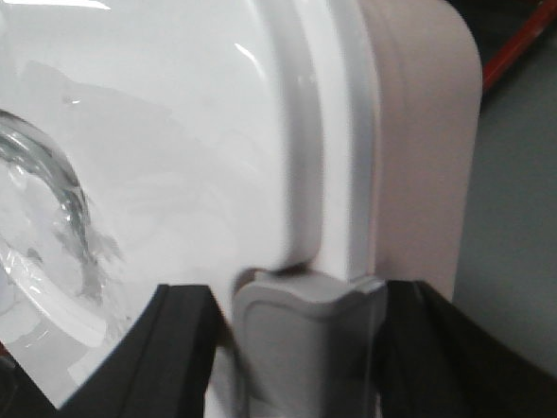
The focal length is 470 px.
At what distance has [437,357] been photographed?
0.278 ft

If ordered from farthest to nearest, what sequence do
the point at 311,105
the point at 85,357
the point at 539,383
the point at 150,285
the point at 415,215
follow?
1. the point at 85,357
2. the point at 150,285
3. the point at 415,215
4. the point at 311,105
5. the point at 539,383

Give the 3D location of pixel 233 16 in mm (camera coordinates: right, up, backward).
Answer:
(-9, 39, -93)

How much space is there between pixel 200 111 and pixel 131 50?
0.026m

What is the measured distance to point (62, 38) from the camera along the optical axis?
12.3 centimetres

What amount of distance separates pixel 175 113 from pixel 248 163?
0.024 metres

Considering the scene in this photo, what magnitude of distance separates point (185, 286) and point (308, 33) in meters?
0.065

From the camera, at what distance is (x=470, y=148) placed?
0.407 feet

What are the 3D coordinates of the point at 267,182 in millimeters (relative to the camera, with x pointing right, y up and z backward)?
(-2, 6, -101)

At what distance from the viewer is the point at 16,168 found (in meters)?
0.168

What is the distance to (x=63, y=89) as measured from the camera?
13.3 cm

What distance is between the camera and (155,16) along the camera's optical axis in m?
0.105

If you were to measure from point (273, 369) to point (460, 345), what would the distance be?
4.1 centimetres

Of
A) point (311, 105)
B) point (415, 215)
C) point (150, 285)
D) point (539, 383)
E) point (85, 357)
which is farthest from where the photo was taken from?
point (85, 357)

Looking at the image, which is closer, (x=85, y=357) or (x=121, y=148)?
(x=121, y=148)

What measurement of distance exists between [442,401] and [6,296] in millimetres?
283

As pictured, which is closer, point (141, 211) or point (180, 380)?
point (180, 380)

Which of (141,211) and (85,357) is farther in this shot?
(85,357)

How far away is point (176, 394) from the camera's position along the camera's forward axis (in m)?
0.077

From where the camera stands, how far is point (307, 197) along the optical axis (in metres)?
0.100

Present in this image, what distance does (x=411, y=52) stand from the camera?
0.329ft

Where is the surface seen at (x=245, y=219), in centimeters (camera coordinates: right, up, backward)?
(-0.8, -0.2, -10.9)

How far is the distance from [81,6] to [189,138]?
0.138 ft
